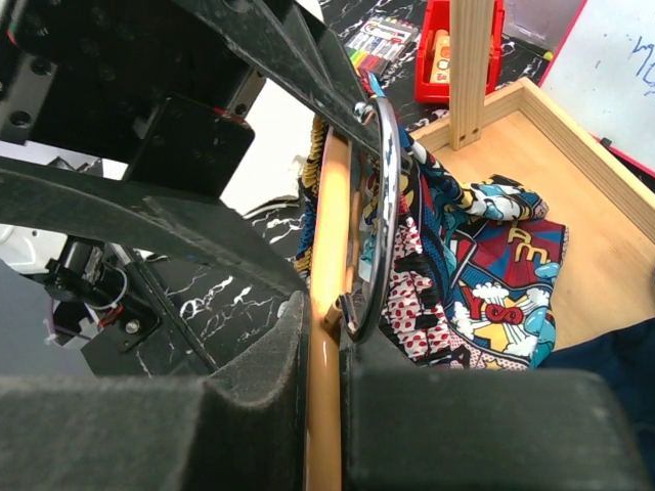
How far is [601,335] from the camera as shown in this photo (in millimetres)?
494

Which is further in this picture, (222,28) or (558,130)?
(558,130)

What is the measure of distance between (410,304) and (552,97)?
57.7cm

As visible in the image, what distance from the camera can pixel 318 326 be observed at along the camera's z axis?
4.72 inches

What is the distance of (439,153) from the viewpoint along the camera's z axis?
2.160 ft

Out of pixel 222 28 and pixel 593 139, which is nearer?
pixel 222 28

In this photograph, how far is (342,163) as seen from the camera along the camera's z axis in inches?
6.65

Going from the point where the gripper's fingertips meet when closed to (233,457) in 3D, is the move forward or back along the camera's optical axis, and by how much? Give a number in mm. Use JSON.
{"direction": "back", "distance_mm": 104}

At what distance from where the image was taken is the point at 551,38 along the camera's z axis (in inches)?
28.14

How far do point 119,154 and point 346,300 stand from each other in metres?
0.123

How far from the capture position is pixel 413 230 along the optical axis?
20.0 cm

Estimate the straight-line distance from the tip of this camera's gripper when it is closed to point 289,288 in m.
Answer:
0.035

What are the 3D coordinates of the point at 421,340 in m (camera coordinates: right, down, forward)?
(0.042, 0.043, 0.198)

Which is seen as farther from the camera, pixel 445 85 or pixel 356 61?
pixel 356 61

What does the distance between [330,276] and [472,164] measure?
55.2 cm

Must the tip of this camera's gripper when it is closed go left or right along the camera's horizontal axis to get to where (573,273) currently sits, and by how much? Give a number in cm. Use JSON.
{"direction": "right", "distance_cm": 30.6}

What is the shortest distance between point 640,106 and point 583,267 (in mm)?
223

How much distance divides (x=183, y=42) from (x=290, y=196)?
49.8 cm

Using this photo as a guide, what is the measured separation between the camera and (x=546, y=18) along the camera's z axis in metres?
0.704

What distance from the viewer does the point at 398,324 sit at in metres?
0.203

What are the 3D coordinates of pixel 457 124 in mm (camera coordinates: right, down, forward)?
(183, -169, 610)

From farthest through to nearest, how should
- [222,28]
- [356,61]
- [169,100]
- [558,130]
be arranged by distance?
1. [356,61]
2. [558,130]
3. [169,100]
4. [222,28]

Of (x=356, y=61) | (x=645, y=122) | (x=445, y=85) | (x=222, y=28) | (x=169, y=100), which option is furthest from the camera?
(x=356, y=61)

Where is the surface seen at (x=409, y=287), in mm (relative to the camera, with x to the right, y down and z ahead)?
(38, 19, 201)

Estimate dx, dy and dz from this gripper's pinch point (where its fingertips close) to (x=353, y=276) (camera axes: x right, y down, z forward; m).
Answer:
(0.008, -0.008, 0.003)

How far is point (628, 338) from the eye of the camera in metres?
0.423
